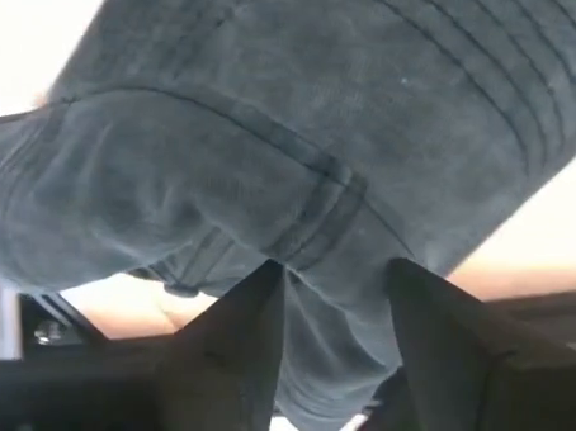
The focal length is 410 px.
Which gripper-frame move puts the fingers right at the grey hat at pixel (315,121)? Use centimeters. Answer: 0.8 centimetres left; 4.1 centimetres up; 0.5 centimetres back.
